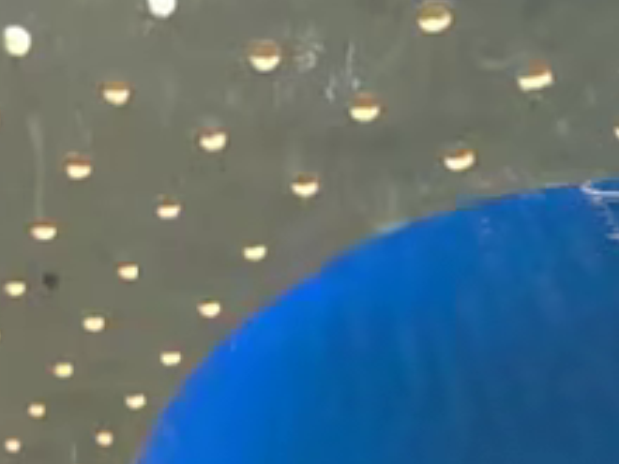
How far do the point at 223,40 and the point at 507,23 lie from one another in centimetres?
4.1

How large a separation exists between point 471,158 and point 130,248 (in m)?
0.063

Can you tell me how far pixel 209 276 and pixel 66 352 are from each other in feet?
0.136

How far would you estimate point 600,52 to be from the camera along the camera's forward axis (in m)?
0.143

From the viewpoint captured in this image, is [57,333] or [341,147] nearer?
[341,147]

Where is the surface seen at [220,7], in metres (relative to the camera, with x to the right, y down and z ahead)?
(-0.014, -0.034, 0.139)

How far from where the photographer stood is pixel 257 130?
154mm

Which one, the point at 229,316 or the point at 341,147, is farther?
the point at 229,316

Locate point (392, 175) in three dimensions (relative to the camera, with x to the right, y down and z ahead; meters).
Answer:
(0.013, -0.009, 0.159)

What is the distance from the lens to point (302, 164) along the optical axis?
0.519 feet

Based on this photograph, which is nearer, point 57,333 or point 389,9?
point 389,9

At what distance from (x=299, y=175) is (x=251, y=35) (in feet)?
0.094

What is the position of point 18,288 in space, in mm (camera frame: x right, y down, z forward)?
(-60, 12, 183)

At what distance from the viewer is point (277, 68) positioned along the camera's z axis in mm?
146

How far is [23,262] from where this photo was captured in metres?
0.177

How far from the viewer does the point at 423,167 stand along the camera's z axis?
15.8 cm

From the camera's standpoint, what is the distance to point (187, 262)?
17.5 cm

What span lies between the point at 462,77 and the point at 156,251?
64 millimetres

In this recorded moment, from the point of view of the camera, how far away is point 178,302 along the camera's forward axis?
0.598ft

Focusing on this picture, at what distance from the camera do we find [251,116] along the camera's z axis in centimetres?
15.2
